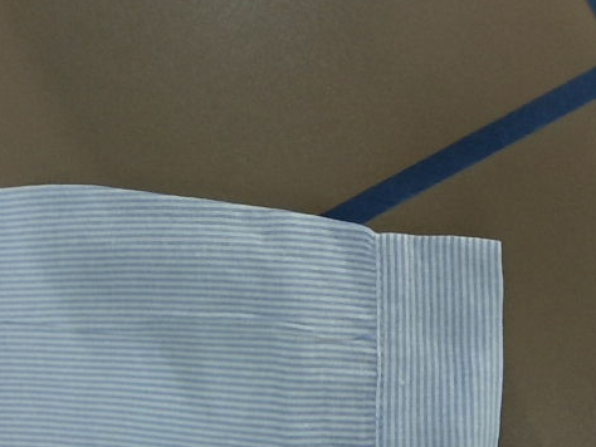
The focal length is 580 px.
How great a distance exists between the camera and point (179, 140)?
0.709 feet

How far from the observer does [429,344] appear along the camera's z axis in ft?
0.645

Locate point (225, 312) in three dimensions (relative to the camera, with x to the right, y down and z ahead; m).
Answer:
(-0.025, 0.031, 0.205)

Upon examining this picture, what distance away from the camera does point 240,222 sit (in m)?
0.206

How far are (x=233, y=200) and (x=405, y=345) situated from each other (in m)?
0.080

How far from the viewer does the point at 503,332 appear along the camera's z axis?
200 millimetres

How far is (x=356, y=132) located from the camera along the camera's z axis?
0.207 meters

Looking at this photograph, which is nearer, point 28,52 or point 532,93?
point 532,93

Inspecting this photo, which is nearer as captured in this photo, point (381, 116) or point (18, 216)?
point (381, 116)

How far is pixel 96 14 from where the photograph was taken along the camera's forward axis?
221 millimetres

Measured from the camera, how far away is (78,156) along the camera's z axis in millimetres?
222

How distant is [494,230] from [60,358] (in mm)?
164

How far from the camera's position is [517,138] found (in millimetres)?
198

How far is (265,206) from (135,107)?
62 millimetres

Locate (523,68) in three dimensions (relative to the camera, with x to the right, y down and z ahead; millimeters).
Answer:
(79, -55, 198)

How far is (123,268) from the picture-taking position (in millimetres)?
214

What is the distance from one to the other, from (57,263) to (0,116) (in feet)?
0.199

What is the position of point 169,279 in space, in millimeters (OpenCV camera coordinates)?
(-45, 20, 210)

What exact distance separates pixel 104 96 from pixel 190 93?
0.033 meters

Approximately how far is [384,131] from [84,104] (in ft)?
0.368
